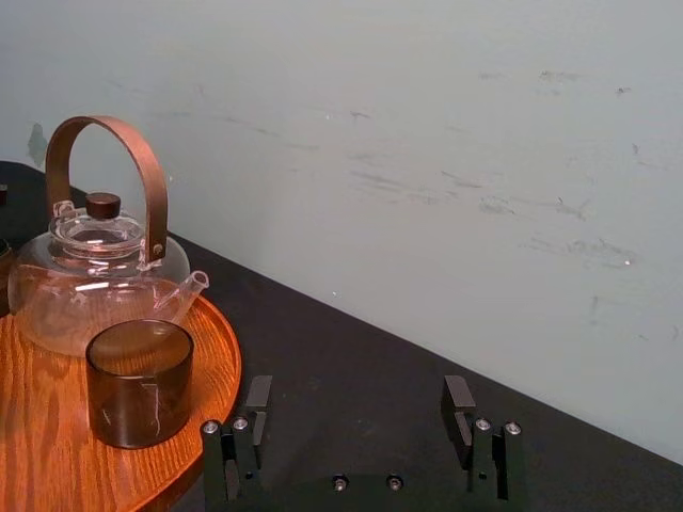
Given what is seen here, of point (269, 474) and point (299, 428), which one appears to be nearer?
point (269, 474)

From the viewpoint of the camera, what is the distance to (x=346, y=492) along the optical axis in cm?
12.1

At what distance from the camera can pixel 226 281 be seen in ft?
1.717

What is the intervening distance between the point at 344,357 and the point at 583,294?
9.09 inches

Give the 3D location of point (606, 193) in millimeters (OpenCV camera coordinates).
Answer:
(222, -58, 353)

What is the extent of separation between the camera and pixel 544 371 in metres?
0.412

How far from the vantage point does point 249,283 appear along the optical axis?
0.529m

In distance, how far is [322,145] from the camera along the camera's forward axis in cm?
47.0

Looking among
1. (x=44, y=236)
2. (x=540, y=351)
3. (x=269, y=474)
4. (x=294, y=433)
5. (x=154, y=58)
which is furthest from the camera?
(x=154, y=58)

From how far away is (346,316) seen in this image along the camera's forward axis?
1.623 ft

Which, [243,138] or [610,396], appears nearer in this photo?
[610,396]

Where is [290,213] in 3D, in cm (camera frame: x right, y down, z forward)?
(-6.5, -5.9, 51.4)

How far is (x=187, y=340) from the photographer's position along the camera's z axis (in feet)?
0.966

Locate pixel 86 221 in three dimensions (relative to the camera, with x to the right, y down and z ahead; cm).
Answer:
(-21.6, -3.5, 35.1)

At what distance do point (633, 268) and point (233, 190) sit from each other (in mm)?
450

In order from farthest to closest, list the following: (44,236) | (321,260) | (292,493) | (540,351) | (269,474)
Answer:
(321,260) > (540,351) > (44,236) > (269,474) > (292,493)

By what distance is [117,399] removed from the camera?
257 mm

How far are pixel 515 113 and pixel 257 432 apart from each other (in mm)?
344

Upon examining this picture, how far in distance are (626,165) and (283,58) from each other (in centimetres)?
35.7

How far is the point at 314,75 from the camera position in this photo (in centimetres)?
45.3

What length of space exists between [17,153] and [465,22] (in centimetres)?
85.2

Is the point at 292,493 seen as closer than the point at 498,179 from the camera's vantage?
Yes

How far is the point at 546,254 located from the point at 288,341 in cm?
26.2
